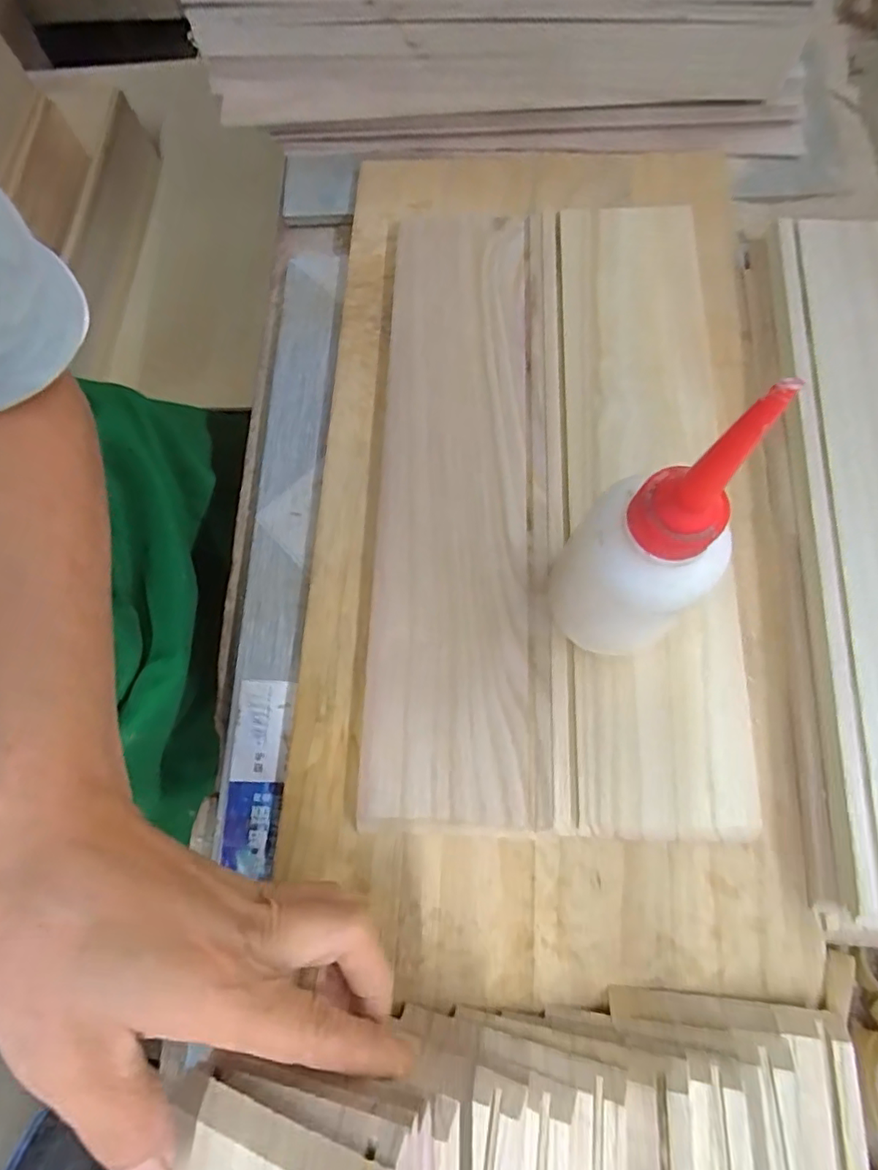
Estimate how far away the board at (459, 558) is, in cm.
31.6
